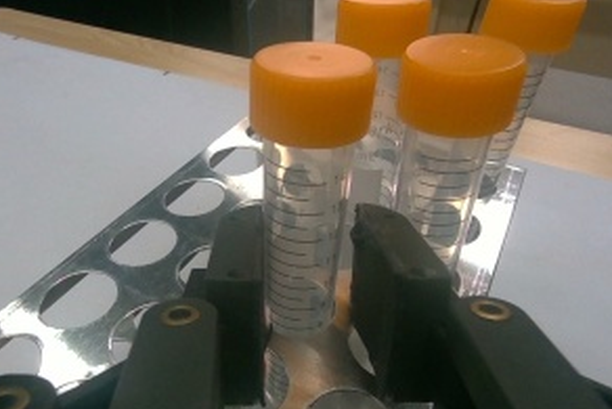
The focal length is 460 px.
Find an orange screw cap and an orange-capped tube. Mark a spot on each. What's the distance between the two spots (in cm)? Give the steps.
Orange screw cap: pixel (380, 24), depth ≈ 9.9 cm
Orange-capped tube: pixel (311, 78), depth ≈ 6.2 cm
Difference in the image plane ≈ 3.1 cm
Depth difference = 9.9 - 6.2 = 3.7 cm
Straight-line distance = sqrt(difference in the image plane^2 + depth difference^2) = sqrt(3.1^2 + 3.7^2) = 4.8 cm
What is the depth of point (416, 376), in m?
0.079
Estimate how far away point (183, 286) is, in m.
0.114
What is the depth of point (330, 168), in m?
0.071
